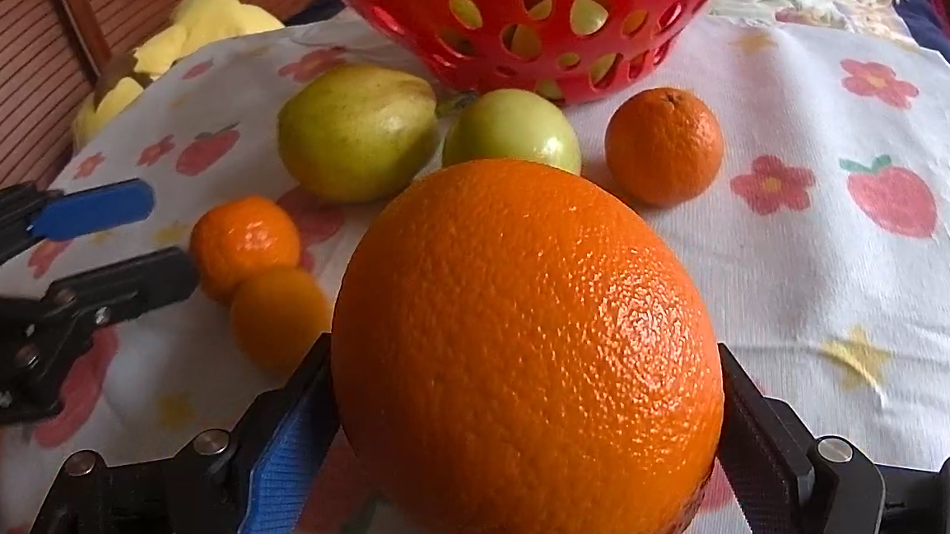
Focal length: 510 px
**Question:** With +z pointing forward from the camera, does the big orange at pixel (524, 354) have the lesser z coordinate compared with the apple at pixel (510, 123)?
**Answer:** yes

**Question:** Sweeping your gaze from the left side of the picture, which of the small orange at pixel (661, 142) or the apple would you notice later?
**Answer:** the small orange

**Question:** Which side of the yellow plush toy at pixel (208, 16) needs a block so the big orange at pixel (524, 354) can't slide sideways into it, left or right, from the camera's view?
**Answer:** right

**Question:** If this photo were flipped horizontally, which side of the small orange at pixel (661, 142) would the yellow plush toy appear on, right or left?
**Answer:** right

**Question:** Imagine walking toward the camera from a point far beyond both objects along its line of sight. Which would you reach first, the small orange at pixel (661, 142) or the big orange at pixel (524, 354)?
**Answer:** the small orange

